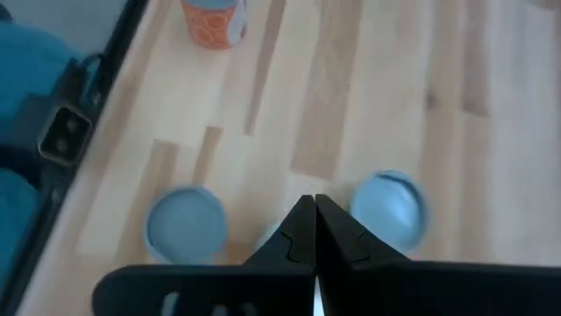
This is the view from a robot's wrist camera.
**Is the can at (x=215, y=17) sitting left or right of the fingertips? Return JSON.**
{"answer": "left"}

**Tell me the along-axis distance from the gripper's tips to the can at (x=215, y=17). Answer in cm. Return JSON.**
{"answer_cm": 19.6}

